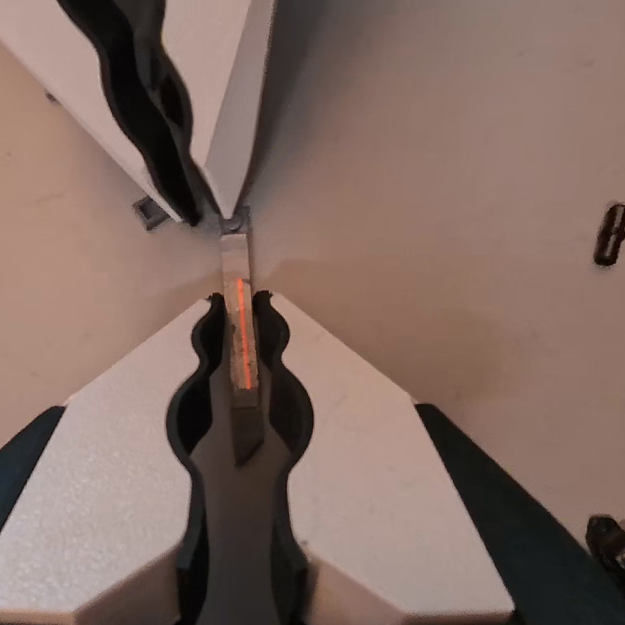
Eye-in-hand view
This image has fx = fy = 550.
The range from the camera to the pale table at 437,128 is 0.17 metres.
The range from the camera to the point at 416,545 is 0.07 metres.
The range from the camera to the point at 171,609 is 0.07 metres.
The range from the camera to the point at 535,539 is 0.07 metres.
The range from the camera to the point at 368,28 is 0.17 metres.
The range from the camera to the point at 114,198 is 0.16 metres.
